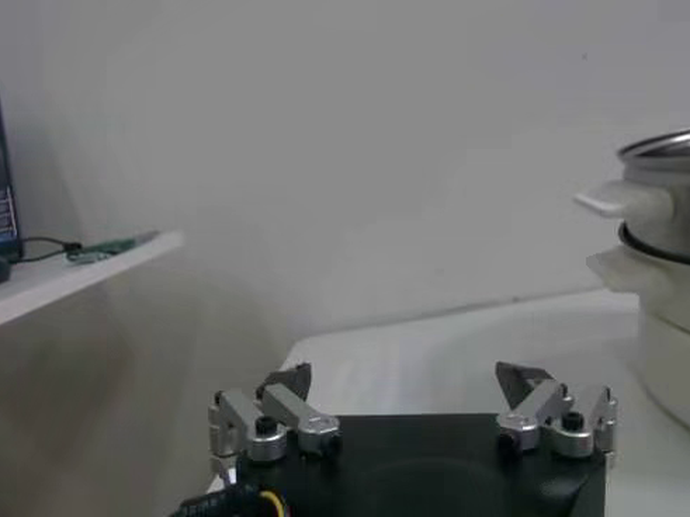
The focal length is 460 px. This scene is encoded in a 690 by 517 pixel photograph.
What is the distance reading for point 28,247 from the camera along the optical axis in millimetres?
785

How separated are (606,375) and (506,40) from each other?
1.451 ft

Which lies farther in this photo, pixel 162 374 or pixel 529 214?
pixel 162 374

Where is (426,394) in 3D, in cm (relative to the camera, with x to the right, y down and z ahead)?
(8.9, 14.7, 49.4)

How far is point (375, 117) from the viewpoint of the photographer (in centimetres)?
65.9

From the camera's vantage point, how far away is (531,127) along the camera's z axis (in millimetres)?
621

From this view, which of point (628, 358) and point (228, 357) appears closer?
point (628, 358)

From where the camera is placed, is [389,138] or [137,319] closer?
[389,138]

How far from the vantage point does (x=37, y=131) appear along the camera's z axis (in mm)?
761

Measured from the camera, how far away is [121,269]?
52.1cm

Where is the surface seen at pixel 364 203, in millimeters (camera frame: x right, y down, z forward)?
(31, -82, 691)

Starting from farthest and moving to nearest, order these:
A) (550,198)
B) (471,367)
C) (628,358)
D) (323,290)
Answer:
(323,290)
(550,198)
(471,367)
(628,358)

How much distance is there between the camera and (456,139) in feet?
2.115

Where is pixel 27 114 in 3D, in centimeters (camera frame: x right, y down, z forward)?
(-49.4, -22.4, 75.8)

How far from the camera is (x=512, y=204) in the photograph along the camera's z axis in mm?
651

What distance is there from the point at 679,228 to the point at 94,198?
2.591 feet

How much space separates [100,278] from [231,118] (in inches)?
12.56

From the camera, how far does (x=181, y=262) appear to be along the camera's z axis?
0.768 m

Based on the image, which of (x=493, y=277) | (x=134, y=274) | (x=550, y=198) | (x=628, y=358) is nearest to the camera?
(x=628, y=358)

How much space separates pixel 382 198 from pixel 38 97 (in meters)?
0.555

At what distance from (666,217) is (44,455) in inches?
42.64

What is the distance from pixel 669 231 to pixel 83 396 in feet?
3.070

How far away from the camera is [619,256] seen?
1.217 ft
